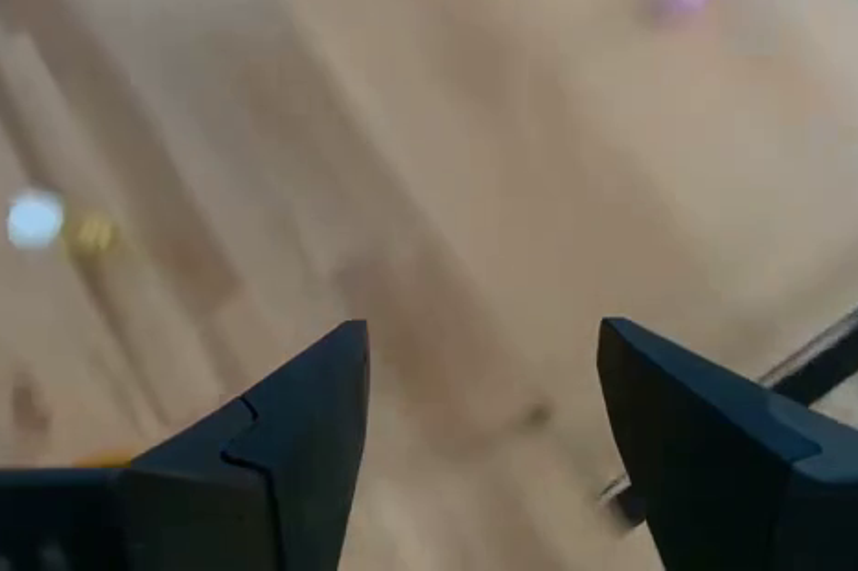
> How far is it from the fingertips to the white cap at [39, 209]? In inches, please. Return JSON.
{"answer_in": 12.0}
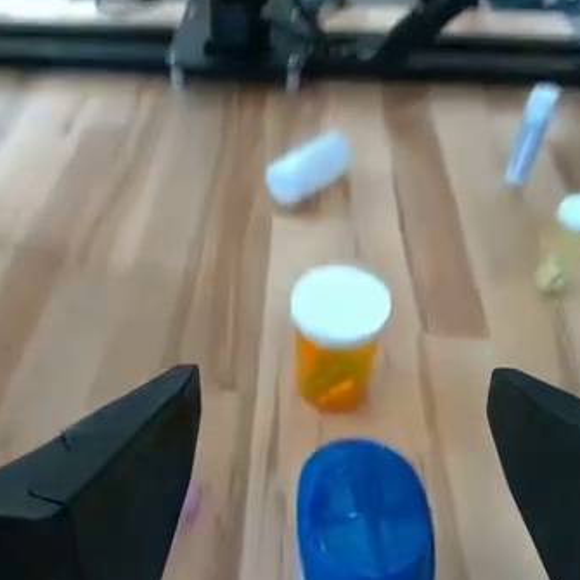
> How far is it from the fingertips to the small white bottle at [314, 165]? In inches, please. Return JSON.
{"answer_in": 12.3}
